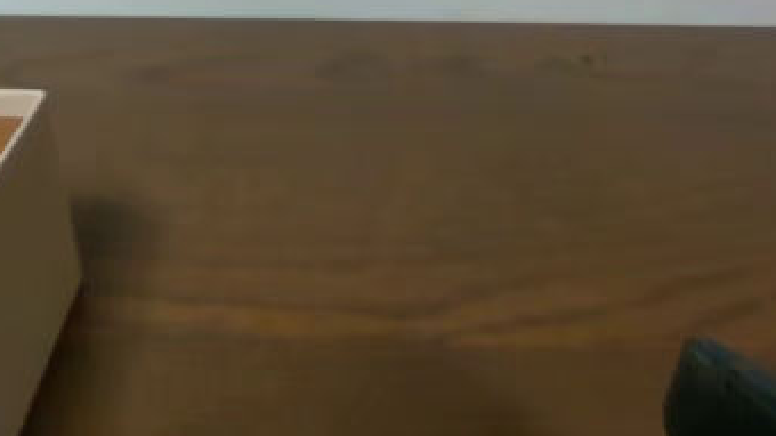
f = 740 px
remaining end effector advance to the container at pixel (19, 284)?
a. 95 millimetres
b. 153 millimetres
b. 153 millimetres
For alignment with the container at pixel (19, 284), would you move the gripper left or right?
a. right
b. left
b. left
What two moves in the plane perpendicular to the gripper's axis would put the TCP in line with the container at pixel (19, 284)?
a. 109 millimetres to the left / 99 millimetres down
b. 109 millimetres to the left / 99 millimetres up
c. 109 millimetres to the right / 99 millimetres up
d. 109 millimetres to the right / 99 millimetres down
a. 109 millimetres to the left / 99 millimetres down
